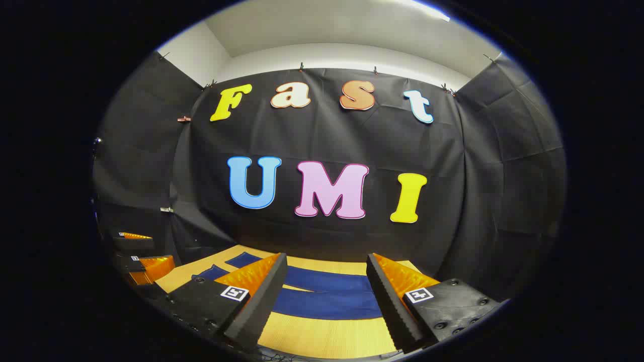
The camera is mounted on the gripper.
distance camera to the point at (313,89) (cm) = 78.5
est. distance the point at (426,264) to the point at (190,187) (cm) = 157.8
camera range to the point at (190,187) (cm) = 74.6
